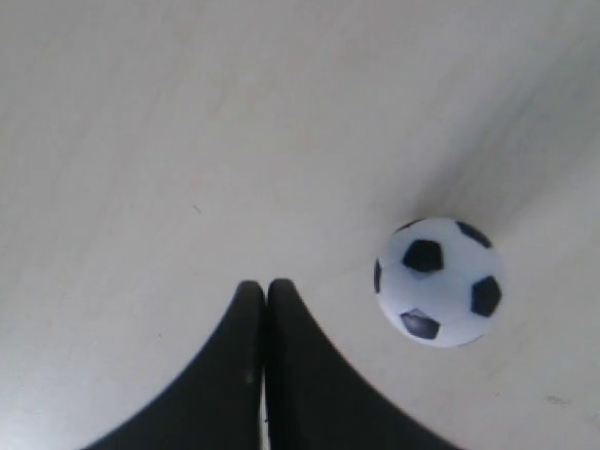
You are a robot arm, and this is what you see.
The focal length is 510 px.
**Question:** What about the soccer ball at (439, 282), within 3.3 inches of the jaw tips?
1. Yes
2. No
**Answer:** 1

